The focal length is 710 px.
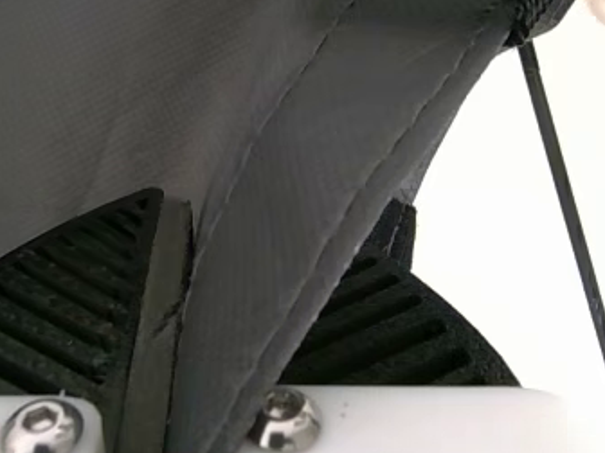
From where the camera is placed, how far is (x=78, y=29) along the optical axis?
22.8 cm

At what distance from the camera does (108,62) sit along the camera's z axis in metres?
0.230

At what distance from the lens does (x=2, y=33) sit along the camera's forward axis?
221mm

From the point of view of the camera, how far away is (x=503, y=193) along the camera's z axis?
0.499m

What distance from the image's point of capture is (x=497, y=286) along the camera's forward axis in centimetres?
49.3

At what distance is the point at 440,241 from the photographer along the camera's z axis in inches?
18.38

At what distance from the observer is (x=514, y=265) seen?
0.502 meters

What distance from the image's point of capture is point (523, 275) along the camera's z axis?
1.660 feet

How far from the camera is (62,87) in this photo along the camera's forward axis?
0.226m

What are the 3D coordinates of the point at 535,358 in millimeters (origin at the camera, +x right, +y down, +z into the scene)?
(160, 90, 510)

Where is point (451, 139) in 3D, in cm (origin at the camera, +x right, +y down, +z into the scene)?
(9.8, -5.9, 47.4)
